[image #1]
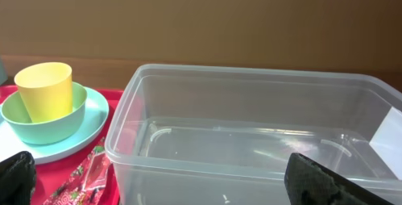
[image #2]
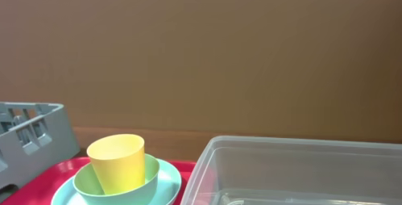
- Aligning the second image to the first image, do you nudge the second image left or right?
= left
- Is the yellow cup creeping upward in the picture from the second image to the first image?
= yes
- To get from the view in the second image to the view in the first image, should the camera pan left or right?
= right
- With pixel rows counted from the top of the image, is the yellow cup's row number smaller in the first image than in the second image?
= yes
